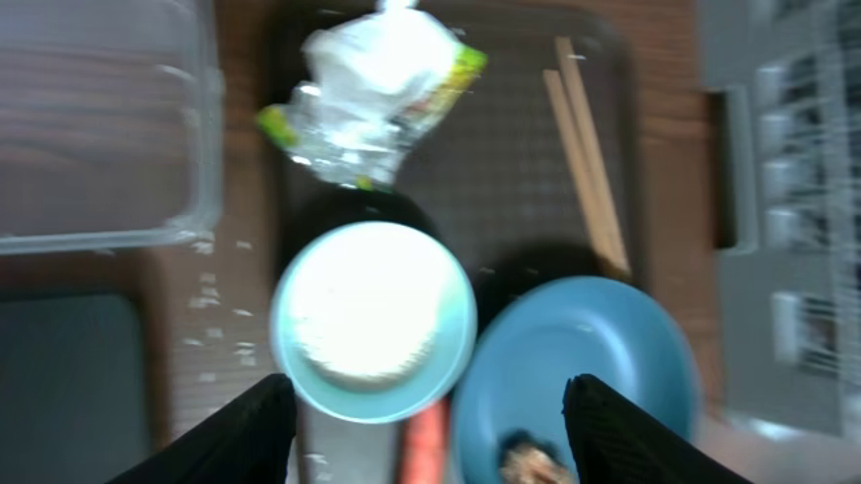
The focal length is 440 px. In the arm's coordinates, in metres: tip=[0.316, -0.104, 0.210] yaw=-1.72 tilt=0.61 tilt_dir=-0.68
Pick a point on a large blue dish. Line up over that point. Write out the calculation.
Large blue dish: pixel (584, 327)
Spot straight below the gripper: (328, 311)
Gap right in the picture ≈ 0.204 m
Gap up in the picture ≈ -0.019 m
Picture right, in the arm's axes = (cos(yaw), sin(yaw)) = (cos(-1.72), sin(-1.72)) = (-0.149, -0.989)
Picture up, in the arm's axes = (-sin(yaw), cos(yaw)) = (0.989, -0.149)
Move = gap right * picture right + gap up * picture up = 0.204 * (-0.149, -0.989) + (-0.019) * (0.989, -0.149) = (-0.049, -0.199) m
New position = tip + move = (0.316, -0.104) + (-0.049, -0.199) = (0.267, -0.303) m
Distance to move = sqrt((-0.049)^2 + (-0.199)^2) = 0.205 m
Already lined up (within 0.02 m)? 0.205 >= 0.02, so no
